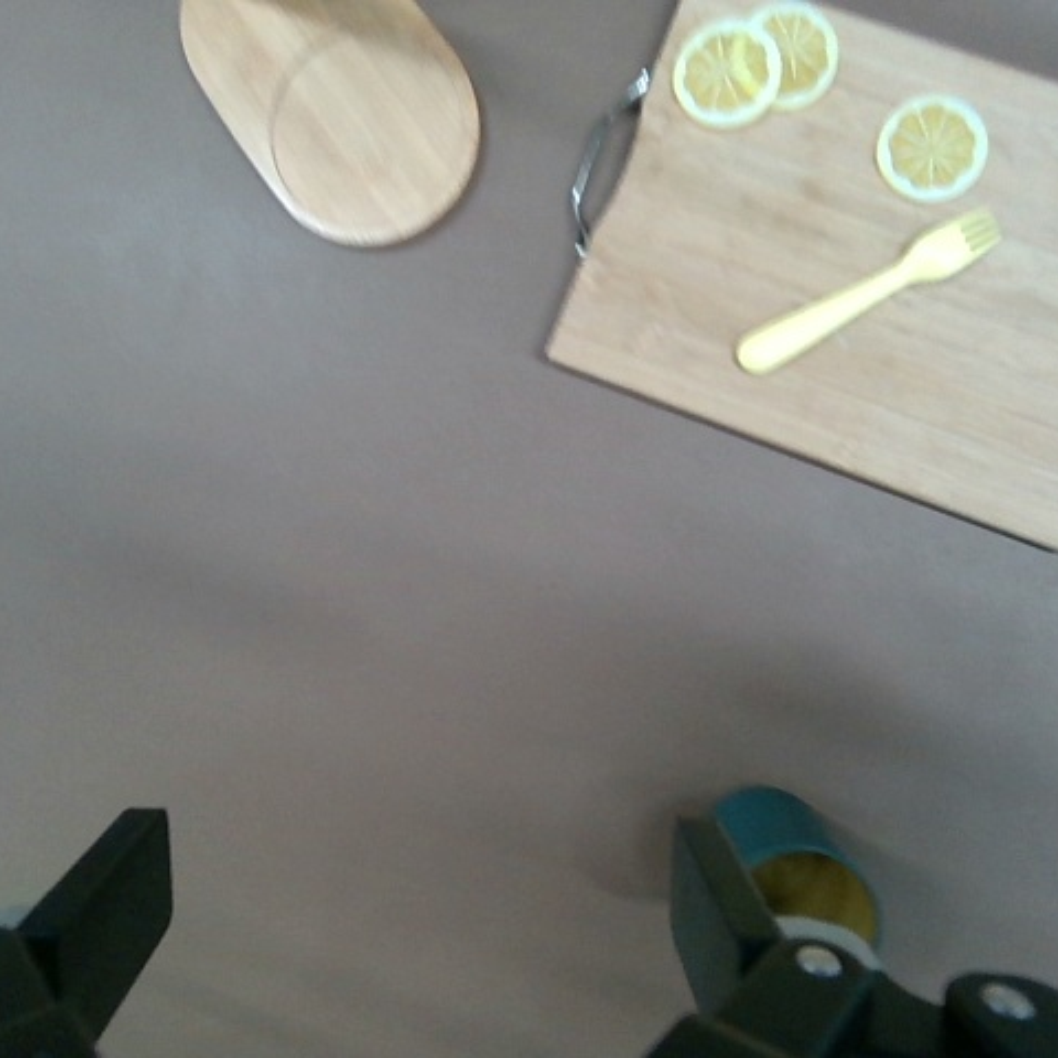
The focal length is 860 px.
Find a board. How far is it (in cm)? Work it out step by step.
Position in the image: (999, 397)
Edge pixels: (804, 456), (956, 49)
Apparent size = sqrt((956 - 804)^2 + (456 - 49)^2) = 434 px
Physical size ≈ 24.2 cm
Depth = focal length * physical size / apparent size = 860 * 24.2 / 434 = 48.0 cm
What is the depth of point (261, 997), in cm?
57.5
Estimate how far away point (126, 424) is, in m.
0.557
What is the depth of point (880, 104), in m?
0.483
